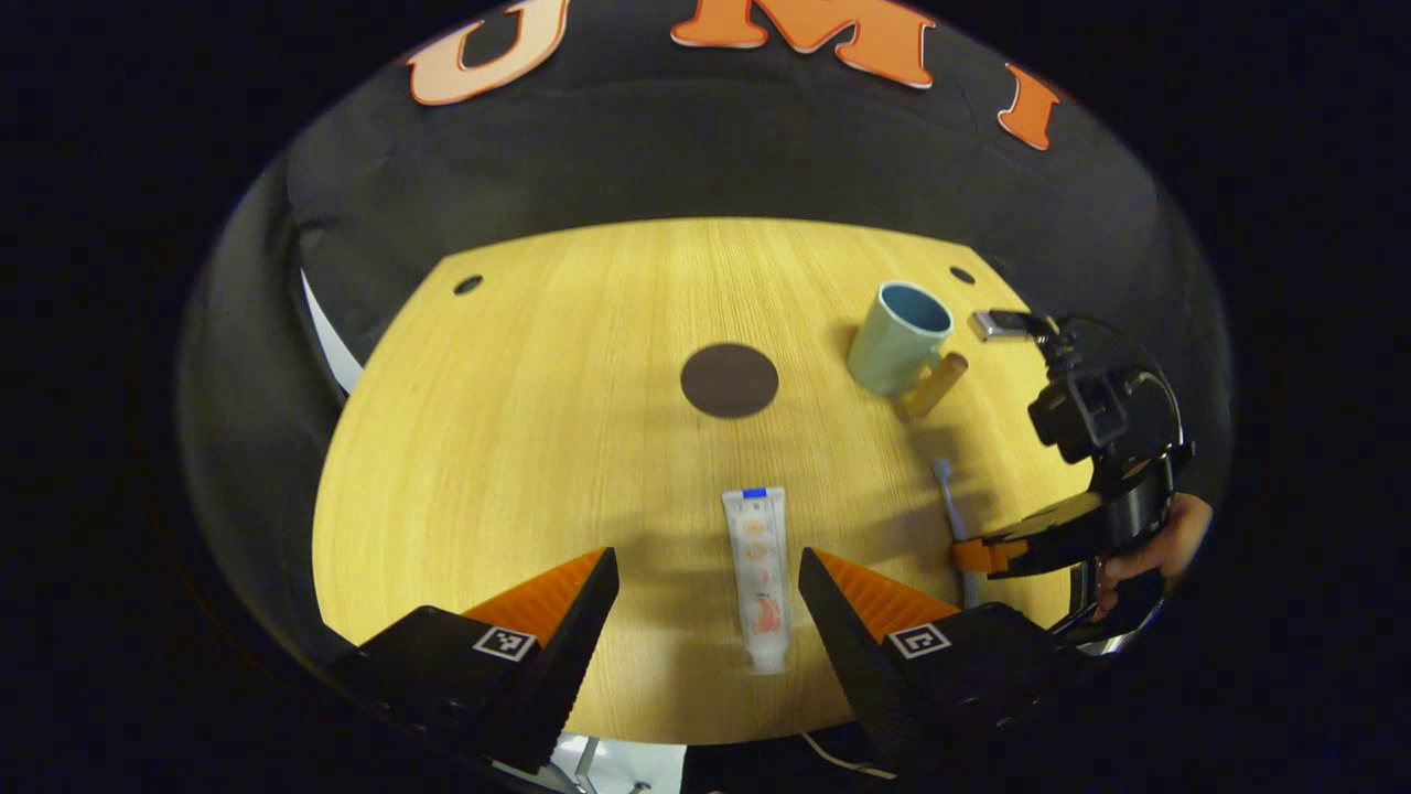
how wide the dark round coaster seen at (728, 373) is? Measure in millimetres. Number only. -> 95
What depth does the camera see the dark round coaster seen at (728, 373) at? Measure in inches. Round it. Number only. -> 14
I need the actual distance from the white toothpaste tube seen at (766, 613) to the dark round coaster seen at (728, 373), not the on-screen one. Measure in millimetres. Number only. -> 246
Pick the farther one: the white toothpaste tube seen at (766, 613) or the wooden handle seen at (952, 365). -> wooden handle
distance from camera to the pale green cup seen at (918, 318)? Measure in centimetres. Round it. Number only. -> 30
